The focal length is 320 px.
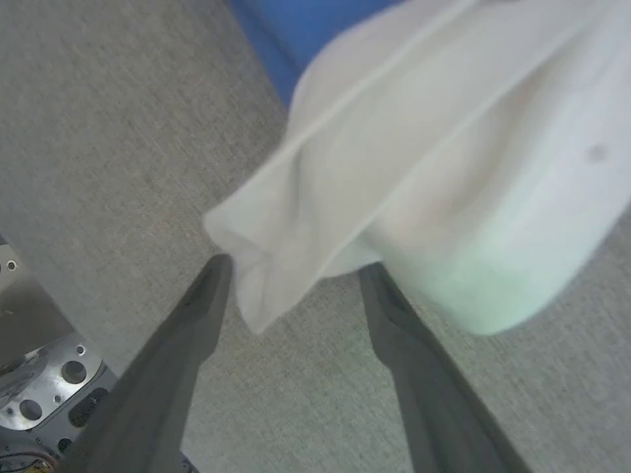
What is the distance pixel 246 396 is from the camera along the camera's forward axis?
124mm

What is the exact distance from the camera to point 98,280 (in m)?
0.124

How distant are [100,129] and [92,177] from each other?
1.8cm

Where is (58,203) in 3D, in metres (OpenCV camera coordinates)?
(-0.102, -0.013, 0.118)

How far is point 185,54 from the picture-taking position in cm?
10.4

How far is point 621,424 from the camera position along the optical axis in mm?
115

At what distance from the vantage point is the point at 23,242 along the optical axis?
0.404ft

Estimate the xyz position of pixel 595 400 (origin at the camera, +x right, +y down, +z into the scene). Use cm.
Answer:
(9.3, 5.4, 11.3)

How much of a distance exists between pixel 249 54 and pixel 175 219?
0.063 metres

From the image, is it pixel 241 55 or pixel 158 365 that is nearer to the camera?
pixel 158 365

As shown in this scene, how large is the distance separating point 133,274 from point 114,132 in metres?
0.054

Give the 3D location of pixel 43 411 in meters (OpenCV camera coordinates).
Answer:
(-0.324, 0.210, 0.347)

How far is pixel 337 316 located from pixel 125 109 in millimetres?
107

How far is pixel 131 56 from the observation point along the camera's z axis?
0.345 feet

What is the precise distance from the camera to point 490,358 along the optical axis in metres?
0.112

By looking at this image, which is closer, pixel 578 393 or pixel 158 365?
pixel 158 365

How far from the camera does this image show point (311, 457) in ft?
0.412

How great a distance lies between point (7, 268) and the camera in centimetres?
29.5

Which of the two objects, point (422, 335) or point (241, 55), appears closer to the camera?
point (422, 335)

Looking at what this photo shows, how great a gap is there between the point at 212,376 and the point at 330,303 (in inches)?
2.14

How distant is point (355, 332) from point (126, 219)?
9.6cm
